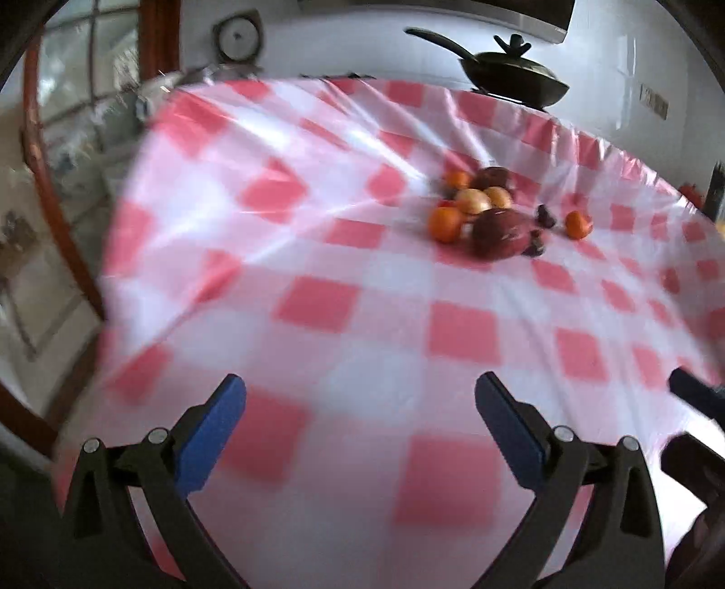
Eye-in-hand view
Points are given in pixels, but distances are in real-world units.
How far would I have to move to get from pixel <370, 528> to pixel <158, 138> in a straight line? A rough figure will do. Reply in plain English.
~295 mm
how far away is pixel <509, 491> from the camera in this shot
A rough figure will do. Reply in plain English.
111 mm or so.
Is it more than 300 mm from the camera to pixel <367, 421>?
No.
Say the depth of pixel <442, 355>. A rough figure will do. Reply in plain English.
The camera is 183 mm from pixel <442, 355>.
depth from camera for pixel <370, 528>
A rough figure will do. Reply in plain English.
Maybe 102 mm.
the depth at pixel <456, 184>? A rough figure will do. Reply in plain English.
Around 372 mm.
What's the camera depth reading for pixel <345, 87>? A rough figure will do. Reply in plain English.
Depth: 364 mm.
